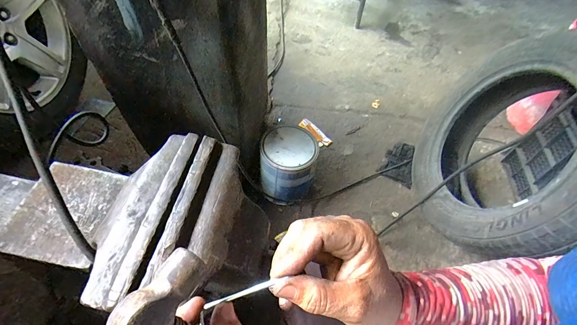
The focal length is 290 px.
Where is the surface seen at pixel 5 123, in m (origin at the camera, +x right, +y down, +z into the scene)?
(-0.839, -0.116, 0.863)

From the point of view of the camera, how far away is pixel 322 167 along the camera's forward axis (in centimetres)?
101.3

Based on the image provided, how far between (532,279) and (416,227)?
0.62 metres

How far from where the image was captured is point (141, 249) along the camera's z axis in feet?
0.90

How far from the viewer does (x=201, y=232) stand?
301 mm

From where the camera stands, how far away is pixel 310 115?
1.17 m

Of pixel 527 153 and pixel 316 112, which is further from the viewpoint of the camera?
pixel 316 112

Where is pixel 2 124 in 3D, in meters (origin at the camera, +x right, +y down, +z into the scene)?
(-0.840, -0.113, 0.854)

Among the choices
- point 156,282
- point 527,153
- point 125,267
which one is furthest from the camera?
point 527,153

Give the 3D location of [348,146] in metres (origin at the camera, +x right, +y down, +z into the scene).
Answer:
(0.224, -0.059, 1.082)

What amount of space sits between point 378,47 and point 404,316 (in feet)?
4.65

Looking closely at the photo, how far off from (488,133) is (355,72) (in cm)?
60.5

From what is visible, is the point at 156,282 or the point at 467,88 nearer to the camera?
the point at 156,282

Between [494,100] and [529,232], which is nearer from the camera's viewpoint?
[529,232]

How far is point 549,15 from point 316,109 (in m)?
1.45

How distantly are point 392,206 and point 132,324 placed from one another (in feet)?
2.89

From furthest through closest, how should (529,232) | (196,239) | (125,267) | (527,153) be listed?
(527,153)
(529,232)
(196,239)
(125,267)

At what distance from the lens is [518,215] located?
0.58 metres

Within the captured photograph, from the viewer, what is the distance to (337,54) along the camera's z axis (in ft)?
4.68

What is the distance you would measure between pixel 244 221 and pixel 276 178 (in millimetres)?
483

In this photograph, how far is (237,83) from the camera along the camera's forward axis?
2.044 feet

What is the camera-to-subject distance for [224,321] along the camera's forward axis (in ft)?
0.67

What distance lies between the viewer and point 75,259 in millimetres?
343
